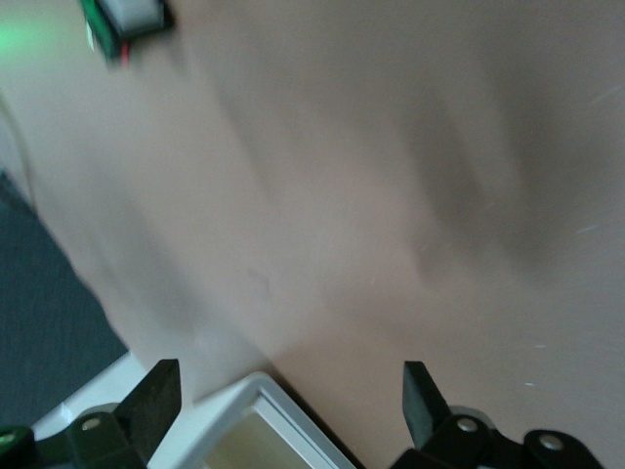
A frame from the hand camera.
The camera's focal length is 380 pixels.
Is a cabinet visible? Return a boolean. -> false
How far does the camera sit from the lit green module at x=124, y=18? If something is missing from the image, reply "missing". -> 0.164 metres
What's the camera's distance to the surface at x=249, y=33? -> 0.160 metres
